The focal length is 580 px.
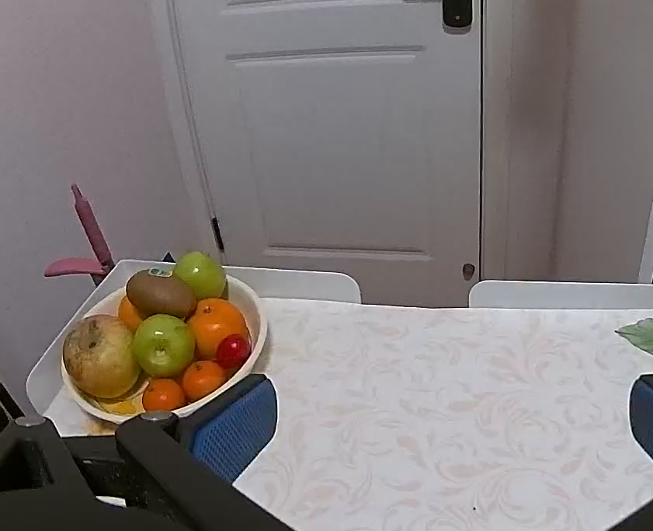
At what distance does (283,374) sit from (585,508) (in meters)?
0.265

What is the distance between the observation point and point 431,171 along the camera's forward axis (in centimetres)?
137.1

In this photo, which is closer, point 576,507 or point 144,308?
point 576,507

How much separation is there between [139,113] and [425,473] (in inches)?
47.23

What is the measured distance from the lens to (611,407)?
39.8 centimetres

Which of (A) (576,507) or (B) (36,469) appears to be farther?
(A) (576,507)

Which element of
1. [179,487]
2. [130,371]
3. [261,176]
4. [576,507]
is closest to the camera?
[179,487]

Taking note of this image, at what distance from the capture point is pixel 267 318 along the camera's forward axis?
0.503 meters

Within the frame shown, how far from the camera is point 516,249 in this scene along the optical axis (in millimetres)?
1440

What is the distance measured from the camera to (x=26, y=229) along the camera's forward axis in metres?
1.000

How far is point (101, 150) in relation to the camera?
1209 millimetres

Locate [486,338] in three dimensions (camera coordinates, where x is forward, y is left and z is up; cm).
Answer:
(48.5, -13.7, -6.4)

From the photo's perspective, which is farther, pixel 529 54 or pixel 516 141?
pixel 516 141

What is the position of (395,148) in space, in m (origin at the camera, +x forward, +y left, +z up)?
(1.363, -0.162, 0.279)

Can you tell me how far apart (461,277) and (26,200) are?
1.095m

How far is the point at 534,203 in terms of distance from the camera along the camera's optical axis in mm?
1347

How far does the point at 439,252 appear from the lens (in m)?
1.504

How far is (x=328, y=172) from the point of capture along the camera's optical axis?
1.450 meters

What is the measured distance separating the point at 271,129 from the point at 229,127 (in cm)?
11.6

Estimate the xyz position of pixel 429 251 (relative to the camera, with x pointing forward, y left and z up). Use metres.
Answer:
(1.512, -0.272, 0.037)

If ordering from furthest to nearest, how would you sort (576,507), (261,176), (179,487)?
1. (261,176)
2. (576,507)
3. (179,487)

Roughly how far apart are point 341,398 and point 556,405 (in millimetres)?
170

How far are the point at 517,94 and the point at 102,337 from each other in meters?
1.055
